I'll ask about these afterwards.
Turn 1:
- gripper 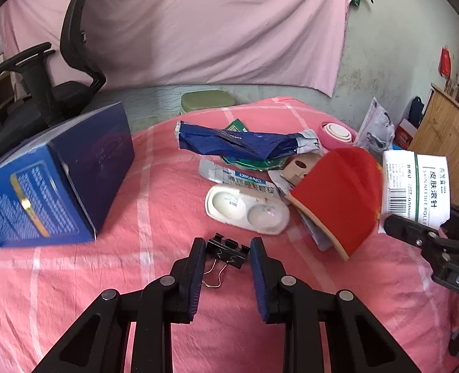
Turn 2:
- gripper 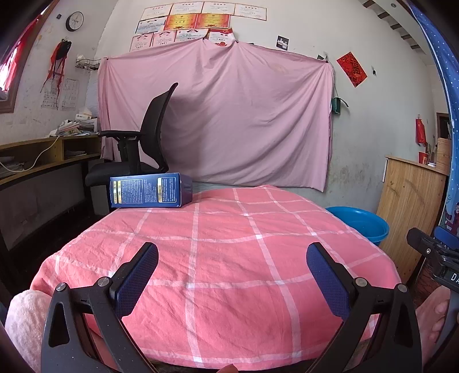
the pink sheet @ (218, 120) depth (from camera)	113.5 centimeters
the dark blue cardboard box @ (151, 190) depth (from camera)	35.2 centimeters
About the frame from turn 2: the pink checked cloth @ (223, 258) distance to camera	22.3 centimeters
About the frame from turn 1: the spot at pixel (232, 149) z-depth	16.0 centimeters
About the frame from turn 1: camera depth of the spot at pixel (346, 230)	10.4 centimeters
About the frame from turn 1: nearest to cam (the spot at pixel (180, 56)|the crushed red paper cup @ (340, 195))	the crushed red paper cup @ (340, 195)
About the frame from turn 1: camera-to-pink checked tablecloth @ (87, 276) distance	9.1 centimeters
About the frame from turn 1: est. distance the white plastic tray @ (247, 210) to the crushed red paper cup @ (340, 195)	6.3 centimeters
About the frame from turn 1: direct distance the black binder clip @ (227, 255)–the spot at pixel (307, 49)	112.7 centimeters
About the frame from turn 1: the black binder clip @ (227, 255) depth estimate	10.8 centimeters
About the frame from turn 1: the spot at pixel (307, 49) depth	80.4 centimeters
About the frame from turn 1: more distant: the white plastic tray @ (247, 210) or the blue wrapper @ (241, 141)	the blue wrapper
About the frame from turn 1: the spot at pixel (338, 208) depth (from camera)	11.1 centimeters
